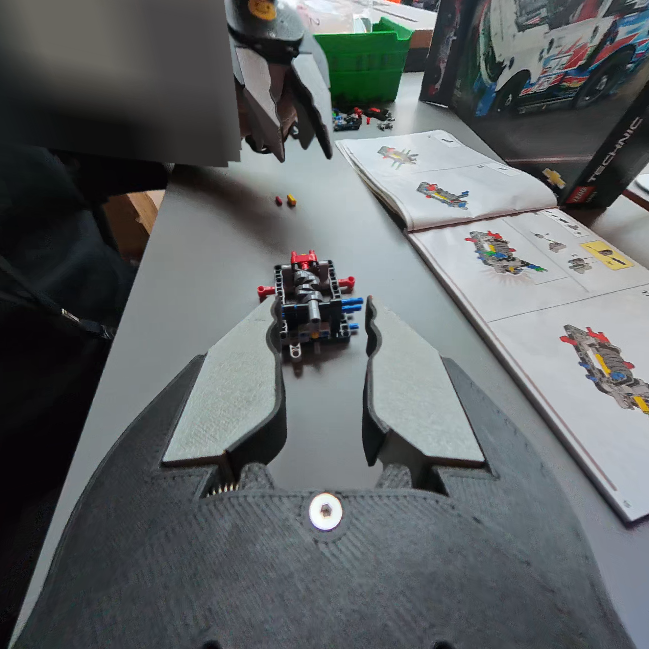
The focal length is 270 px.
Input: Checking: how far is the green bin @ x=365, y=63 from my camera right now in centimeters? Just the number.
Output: 51.6
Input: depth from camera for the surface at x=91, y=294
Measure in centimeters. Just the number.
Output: 26.1
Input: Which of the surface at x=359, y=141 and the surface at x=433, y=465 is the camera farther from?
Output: surface at x=359, y=141
